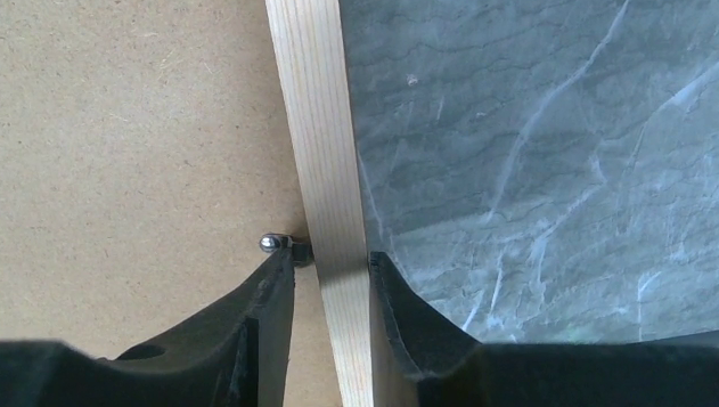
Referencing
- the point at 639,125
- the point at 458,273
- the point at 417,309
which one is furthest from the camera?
the point at 458,273

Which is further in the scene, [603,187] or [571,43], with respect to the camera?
[603,187]

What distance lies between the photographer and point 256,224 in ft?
0.478

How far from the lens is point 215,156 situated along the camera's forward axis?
13.2cm

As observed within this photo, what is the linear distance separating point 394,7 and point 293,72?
30mm

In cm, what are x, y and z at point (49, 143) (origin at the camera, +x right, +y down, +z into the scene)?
(-8.1, -1.6, 12.7)

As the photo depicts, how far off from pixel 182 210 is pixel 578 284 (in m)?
0.138

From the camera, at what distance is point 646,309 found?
0.618 feet

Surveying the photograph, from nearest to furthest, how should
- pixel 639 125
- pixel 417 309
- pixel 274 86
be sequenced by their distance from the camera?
1. pixel 417 309
2. pixel 274 86
3. pixel 639 125

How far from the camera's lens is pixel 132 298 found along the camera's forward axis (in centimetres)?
16.0

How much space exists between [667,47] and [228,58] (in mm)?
112

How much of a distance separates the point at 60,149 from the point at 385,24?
9.1 centimetres

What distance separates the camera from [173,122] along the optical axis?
12.5 centimetres

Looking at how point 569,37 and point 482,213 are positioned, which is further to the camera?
point 482,213

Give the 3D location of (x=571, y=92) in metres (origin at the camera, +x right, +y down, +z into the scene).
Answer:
(0.058, -0.030, 0.135)

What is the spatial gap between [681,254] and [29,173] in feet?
0.680

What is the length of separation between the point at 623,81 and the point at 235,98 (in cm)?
10.3

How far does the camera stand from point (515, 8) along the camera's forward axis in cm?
12.1

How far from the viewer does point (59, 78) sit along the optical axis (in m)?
0.117

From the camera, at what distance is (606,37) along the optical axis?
0.126 meters

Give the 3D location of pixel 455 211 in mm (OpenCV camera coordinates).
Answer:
(30, 2, 157)

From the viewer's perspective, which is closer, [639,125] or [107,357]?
[639,125]

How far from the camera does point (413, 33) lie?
12.4cm
